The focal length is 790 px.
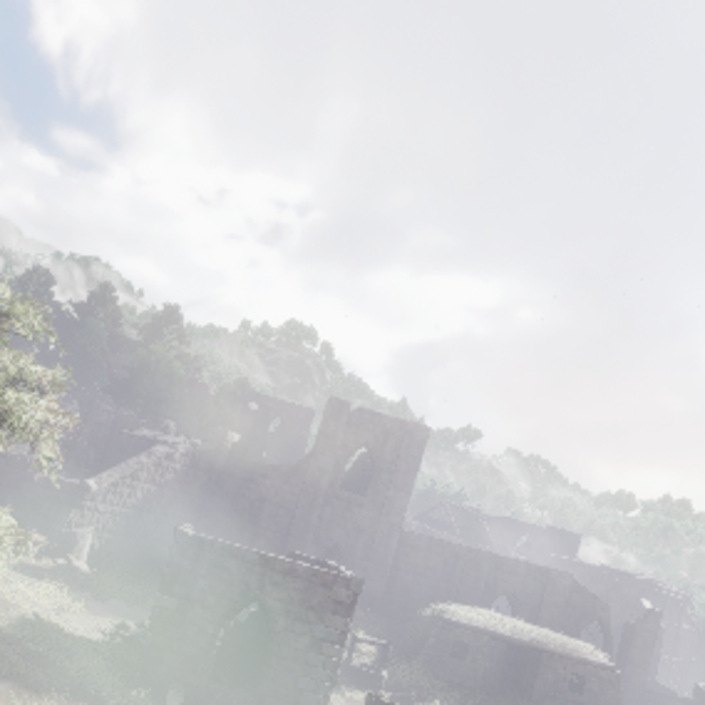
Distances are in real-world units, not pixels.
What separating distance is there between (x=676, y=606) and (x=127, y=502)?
55314mm

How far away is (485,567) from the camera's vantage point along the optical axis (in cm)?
4541

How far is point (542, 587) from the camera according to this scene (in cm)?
4601

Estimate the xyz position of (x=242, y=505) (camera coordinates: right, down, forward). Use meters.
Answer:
(-6.35, 8.93, 44.11)

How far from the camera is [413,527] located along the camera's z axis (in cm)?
7174

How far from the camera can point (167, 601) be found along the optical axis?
22943 mm

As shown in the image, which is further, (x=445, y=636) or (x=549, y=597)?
(x=549, y=597)

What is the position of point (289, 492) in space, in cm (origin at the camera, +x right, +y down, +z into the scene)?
(-370, 825, 4462)

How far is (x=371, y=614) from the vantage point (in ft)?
138

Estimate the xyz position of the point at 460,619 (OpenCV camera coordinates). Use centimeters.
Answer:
(493, 1276, 3720)

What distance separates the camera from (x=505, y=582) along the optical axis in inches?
1801

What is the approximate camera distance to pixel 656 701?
45882 mm

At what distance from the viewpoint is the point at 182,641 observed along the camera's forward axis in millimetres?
22862

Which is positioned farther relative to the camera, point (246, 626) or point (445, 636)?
point (445, 636)

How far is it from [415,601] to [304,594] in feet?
74.1

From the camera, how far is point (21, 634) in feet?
67.8

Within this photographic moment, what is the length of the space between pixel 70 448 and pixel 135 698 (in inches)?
1276

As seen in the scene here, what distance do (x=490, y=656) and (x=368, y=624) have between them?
21.5 ft

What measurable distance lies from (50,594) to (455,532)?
5505 centimetres

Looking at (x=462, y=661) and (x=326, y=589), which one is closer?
(x=326, y=589)

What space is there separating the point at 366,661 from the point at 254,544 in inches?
435

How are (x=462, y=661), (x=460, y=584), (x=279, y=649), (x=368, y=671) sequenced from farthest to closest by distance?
(x=460, y=584) → (x=462, y=661) → (x=368, y=671) → (x=279, y=649)

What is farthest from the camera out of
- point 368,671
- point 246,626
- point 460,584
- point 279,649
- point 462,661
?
point 460,584
